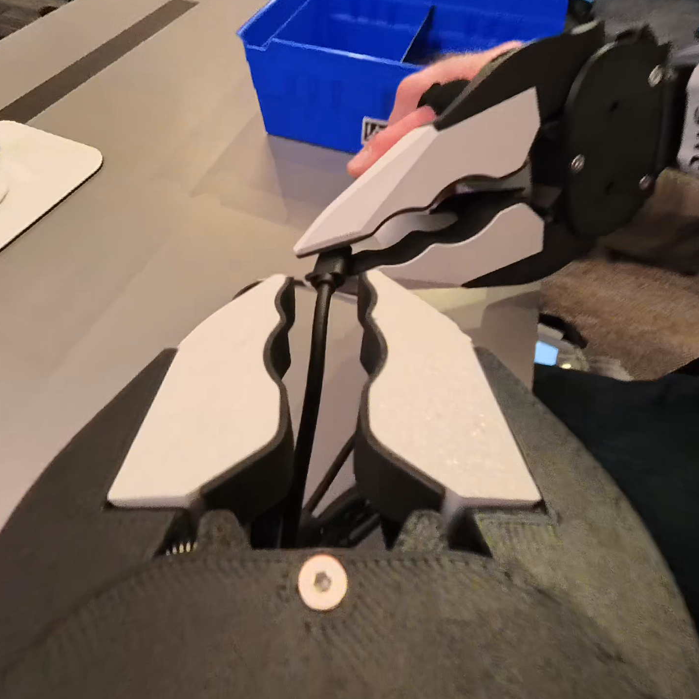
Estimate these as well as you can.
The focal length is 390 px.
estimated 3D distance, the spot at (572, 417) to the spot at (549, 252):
0.215 meters
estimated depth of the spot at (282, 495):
0.080 meters
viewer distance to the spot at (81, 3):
0.546 meters
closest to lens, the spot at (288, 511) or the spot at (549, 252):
the spot at (288, 511)
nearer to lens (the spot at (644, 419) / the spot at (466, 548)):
the spot at (466, 548)
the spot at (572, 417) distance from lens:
0.341 meters
